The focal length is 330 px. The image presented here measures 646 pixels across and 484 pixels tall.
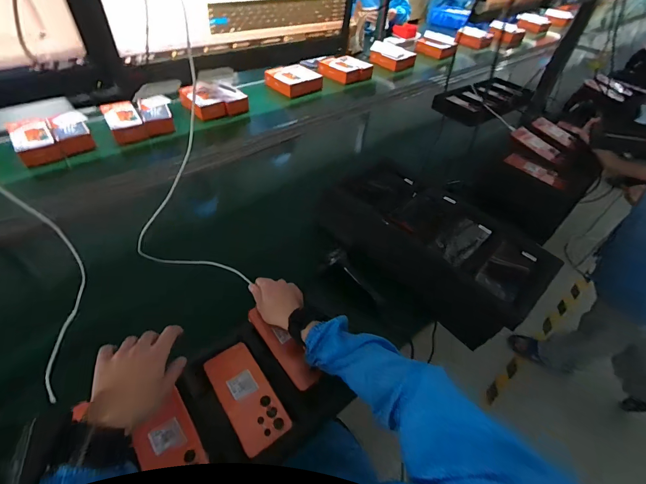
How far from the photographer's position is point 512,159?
95.3 cm

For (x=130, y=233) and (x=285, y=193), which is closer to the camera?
(x=130, y=233)

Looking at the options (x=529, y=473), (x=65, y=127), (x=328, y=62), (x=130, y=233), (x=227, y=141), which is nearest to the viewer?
(x=529, y=473)

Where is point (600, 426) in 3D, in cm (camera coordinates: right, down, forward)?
(98.7, 65.9, 117.4)

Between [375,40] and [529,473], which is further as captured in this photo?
[375,40]

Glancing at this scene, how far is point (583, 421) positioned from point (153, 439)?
1.478m

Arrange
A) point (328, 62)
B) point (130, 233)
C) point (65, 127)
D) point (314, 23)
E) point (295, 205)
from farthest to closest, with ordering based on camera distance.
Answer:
1. point (295, 205)
2. point (328, 62)
3. point (130, 233)
4. point (65, 127)
5. point (314, 23)

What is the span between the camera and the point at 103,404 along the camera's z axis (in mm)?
355

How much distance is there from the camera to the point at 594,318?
119.5cm

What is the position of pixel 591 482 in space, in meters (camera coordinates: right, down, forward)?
(0.985, 0.885, 1.211)

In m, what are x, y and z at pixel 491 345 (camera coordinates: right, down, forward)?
(0.621, 0.383, 1.214)

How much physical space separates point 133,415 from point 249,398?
0.195 meters

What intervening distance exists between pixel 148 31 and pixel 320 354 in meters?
0.484

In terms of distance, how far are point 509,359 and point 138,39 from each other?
153.1cm

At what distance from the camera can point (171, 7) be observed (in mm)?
388

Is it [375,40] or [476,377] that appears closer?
[476,377]

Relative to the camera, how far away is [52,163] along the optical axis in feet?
3.554

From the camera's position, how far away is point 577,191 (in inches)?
39.11

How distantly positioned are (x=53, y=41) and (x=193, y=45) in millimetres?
146

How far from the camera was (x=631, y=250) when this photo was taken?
3.468ft

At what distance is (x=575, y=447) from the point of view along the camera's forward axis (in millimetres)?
1252

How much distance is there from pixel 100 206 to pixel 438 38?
2.201 m

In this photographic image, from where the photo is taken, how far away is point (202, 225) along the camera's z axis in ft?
6.183
